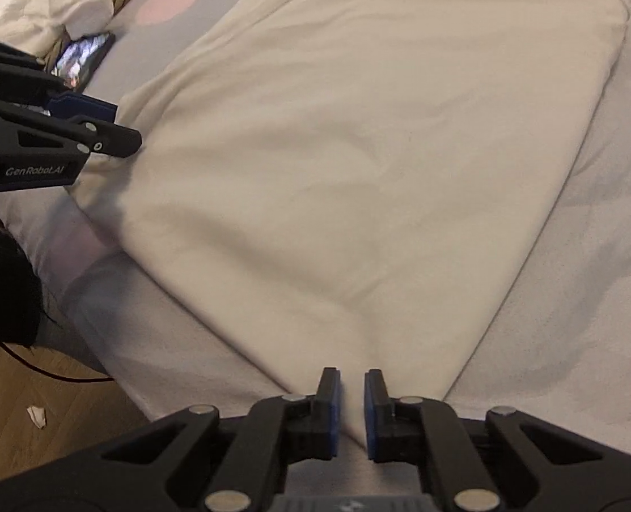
The garment at x=361, y=123 is at a depth of 7.8 in.
Measured point to point, the spot at x=267, y=21 and the wooden floor at x=21, y=396 are 41.2 in apart.
The distance between the camera and the wooden floor at x=21, y=396 comes out to 32.9 in.
A string stretched from the garment at x=361, y=123 to the spot at x=628, y=332 would measure 6.1 in.
Looking through the camera, the spot at x=45, y=9 is about 12.9 in away.
In terms of distance to the camera, between the spot at x=115, y=143 and the spot at x=353, y=286 the larger belongs to the spot at x=115, y=143.
In camera coordinates, the spot at x=628, y=332 has a depth of 5.3 in.
